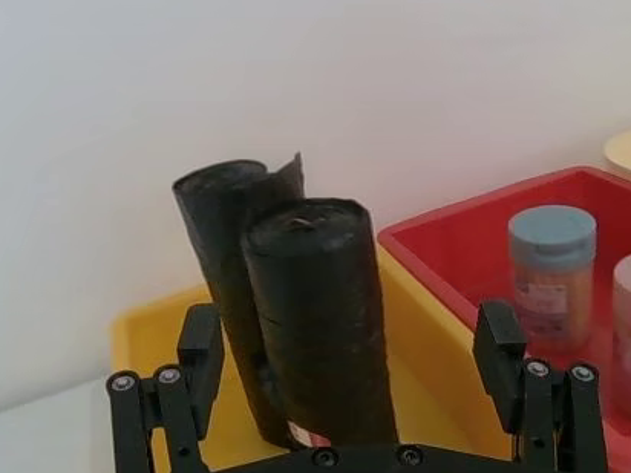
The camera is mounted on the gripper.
point (446, 407) depth estimate - 13.4 inches
point-to-point distance the ragged black roll at (221, 219)–point (380, 407) - 4.3 inches
the garbage bag at (313, 303) distance from point (372, 409) - 2.4 inches
